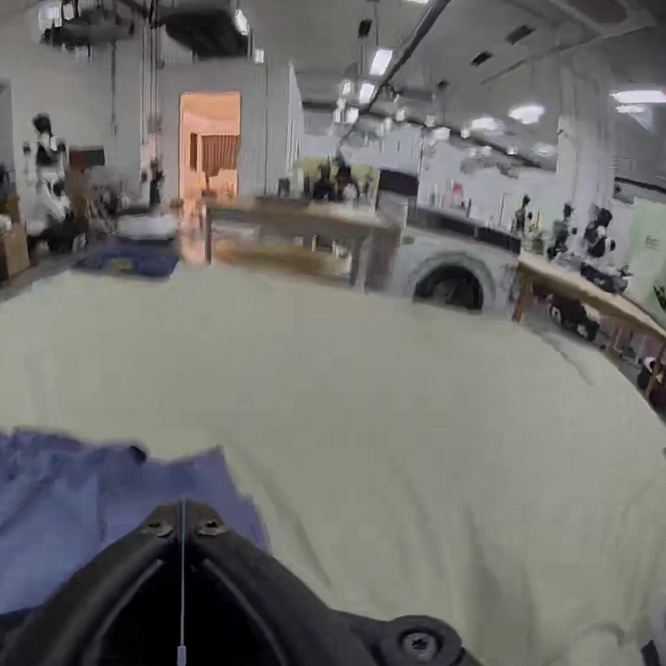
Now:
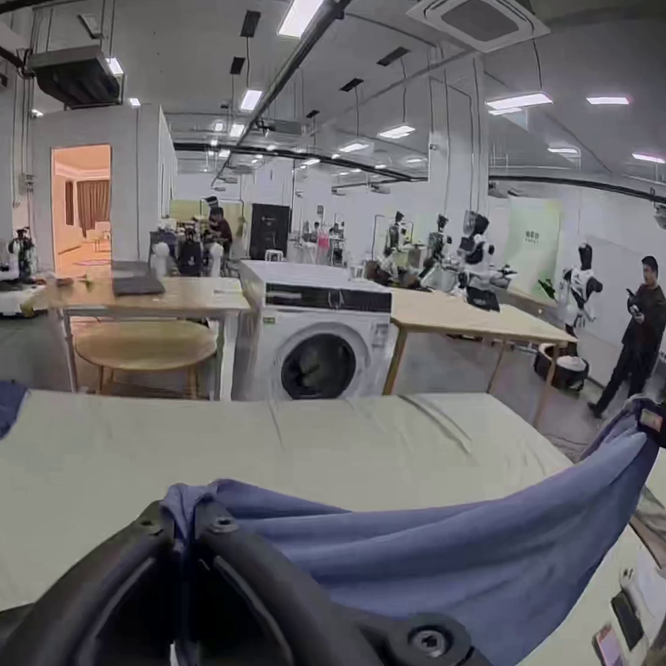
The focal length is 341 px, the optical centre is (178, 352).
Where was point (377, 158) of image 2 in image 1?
[507, 140]
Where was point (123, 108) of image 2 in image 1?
[251, 61]
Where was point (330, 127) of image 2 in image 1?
[459, 101]
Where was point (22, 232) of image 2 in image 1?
[154, 163]
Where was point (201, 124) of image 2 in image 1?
[329, 84]
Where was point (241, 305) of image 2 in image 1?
[381, 224]
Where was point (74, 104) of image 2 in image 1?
[203, 53]
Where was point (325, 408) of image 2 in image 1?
[461, 314]
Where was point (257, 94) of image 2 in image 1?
[387, 56]
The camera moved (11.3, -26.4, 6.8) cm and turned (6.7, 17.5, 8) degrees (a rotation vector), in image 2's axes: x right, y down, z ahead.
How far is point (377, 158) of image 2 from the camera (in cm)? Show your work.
Match in image 1: (507, 140)
Lens distortion: too large to triangulate
Depth ≈ 649.5 cm
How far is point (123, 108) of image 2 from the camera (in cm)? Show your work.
Match in image 1: (251, 61)
Lens distortion: too large to triangulate
Depth ≈ 493.2 cm
